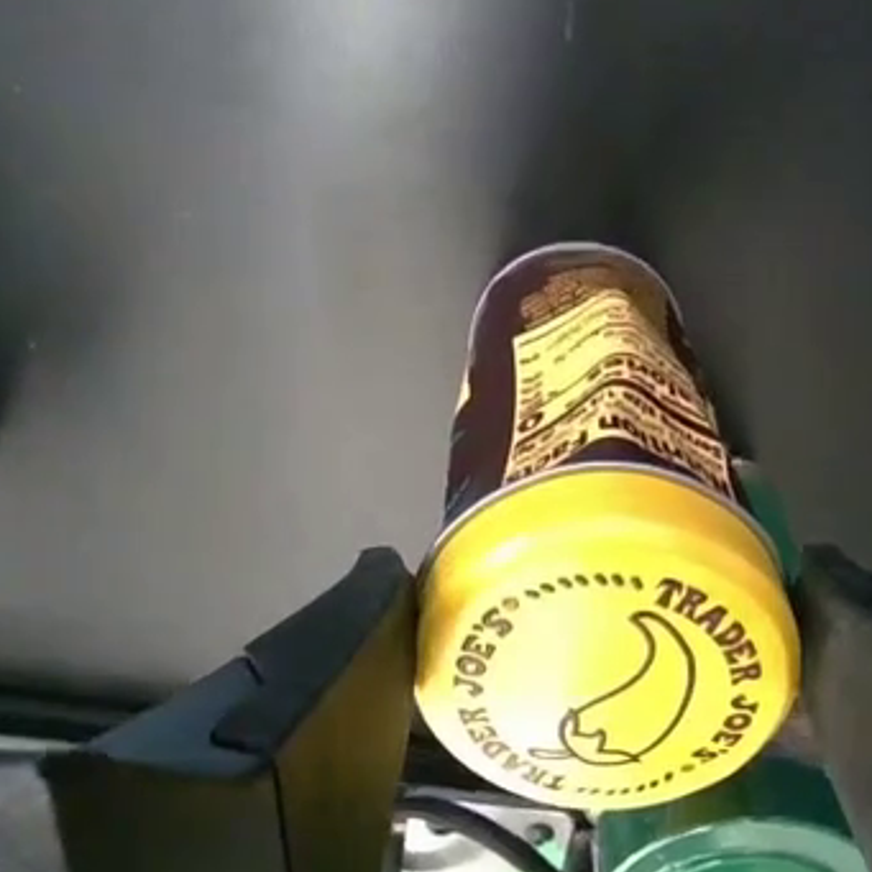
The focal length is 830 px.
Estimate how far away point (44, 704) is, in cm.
25.9
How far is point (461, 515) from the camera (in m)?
0.099
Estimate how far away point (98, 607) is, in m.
0.242
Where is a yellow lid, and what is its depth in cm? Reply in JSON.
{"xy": [609, 645], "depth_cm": 9.0}
